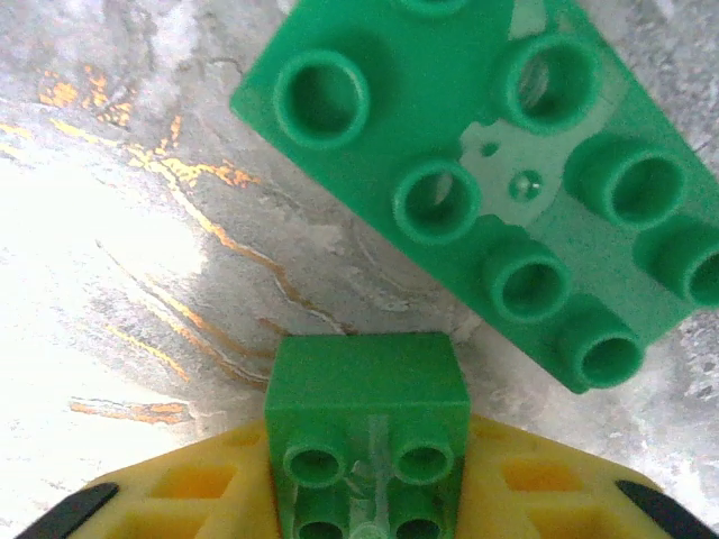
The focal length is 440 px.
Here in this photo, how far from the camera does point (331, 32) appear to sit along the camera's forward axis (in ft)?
0.146

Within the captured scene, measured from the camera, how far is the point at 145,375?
3.37 inches

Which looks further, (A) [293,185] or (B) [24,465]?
(B) [24,465]

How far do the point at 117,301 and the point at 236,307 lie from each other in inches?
0.84

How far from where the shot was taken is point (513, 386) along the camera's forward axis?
0.089m

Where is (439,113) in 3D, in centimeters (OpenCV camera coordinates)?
(0.9, -1.7, 4.8)

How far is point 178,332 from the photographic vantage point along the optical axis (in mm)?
81

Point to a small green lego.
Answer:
(370, 432)

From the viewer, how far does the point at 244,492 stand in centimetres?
6.2

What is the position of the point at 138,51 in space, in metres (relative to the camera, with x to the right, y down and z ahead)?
(-0.031, -0.031, 0.061)

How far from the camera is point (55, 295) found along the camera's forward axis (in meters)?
0.078

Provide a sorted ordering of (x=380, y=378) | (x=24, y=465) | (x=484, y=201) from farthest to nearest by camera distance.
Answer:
(x=24, y=465)
(x=380, y=378)
(x=484, y=201)

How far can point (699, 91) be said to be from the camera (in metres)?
0.065

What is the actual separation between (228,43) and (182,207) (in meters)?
0.026

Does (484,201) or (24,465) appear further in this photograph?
(24,465)

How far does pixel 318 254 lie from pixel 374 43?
3.8 centimetres

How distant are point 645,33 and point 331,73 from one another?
0.157 feet

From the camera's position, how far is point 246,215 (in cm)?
7.2

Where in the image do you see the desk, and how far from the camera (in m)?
[135, 225], 0.072 m

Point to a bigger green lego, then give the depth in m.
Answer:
(495, 191), 0.052 m
